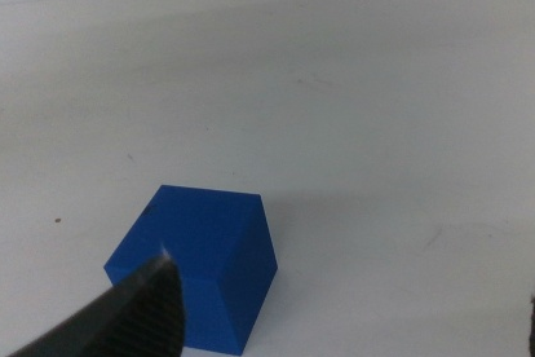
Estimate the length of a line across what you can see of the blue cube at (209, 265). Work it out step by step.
Real span ≈ 6.8 cm
Edge pixels: (129, 231), (267, 290)
Apparent span = √((267 − 129)² + (290 − 231)²) = 150 px
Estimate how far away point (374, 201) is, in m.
0.315
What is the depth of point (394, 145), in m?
0.352
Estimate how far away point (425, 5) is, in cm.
50.0
